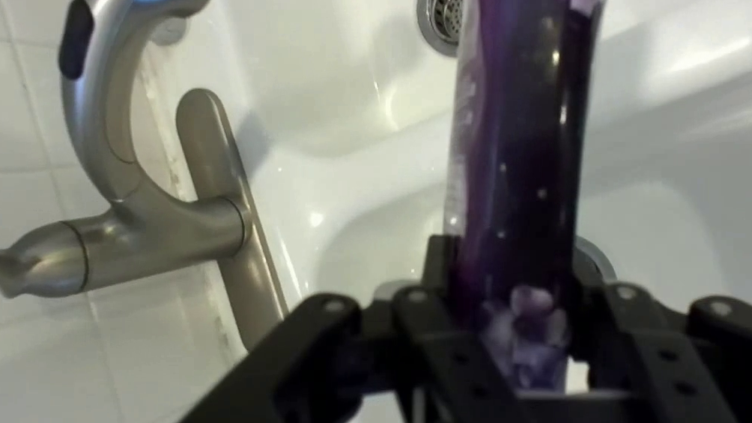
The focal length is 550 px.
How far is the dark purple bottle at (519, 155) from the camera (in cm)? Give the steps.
Actual span ≈ 3.4 cm
Edge pixels: (451, 147), (580, 164)
Apparent span = sqrt((580 - 451)^2 + (164 - 147)^2) = 130 px
Distance from the camera = focal length * actual span / apparent span = 550 * 3.4 / 130 = 14.4 cm
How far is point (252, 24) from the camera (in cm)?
53.1
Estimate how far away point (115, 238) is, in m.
0.394
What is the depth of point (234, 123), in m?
0.519
